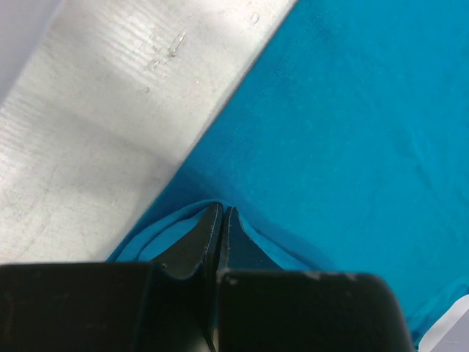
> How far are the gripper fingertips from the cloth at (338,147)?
Distance is 11.5 centimeters.
